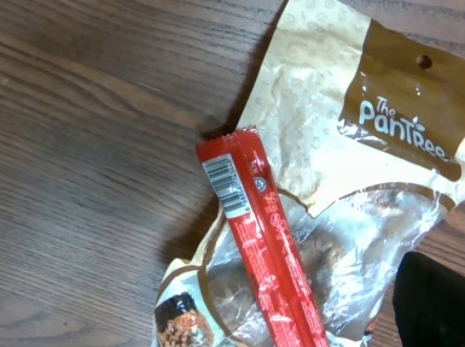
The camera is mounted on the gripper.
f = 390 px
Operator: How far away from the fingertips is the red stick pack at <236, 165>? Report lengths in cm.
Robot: roughly 11.2cm
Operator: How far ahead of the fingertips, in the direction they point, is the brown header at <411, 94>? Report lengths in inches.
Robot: Approx. 4.4in.
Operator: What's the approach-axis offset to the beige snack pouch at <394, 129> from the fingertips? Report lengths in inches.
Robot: 4.1in or so.
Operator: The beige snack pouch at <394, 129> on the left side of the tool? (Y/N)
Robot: N
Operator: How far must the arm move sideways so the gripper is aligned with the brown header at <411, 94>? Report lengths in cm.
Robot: 11.5cm to the right, approximately.
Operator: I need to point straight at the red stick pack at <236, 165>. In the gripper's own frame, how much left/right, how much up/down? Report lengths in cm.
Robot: Shift 2.9cm to the right and 3.0cm down.
